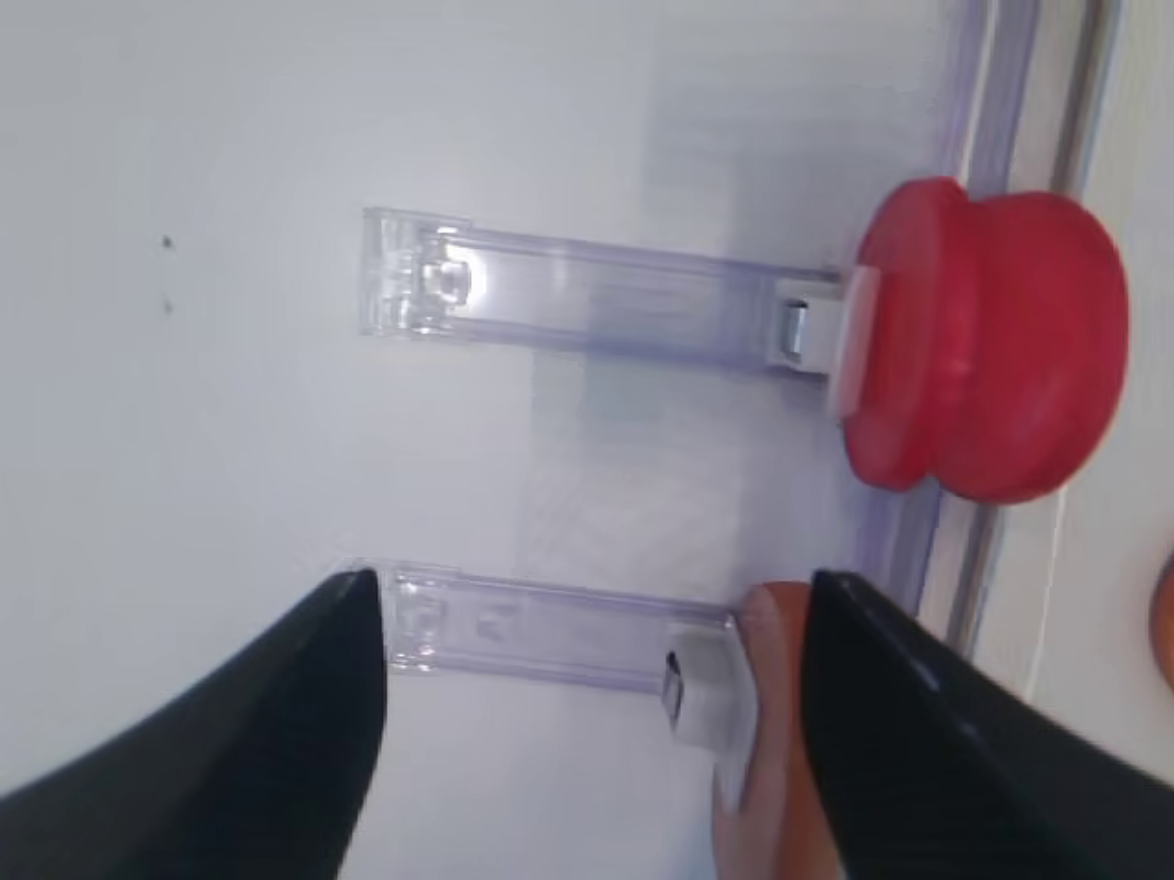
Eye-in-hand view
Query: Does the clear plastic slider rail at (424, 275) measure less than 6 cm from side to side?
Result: Yes.
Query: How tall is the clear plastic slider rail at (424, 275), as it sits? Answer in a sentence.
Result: Its top is 4.3 cm up.
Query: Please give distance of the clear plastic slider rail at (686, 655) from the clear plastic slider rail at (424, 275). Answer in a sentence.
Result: I get 14.6 cm.
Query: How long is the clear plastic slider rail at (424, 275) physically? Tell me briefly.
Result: 14.6 cm.
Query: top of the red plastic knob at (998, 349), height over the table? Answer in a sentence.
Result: It reaches 8.4 cm.
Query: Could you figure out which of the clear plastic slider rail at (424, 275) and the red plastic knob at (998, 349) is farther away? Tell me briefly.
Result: Looks like the clear plastic slider rail.
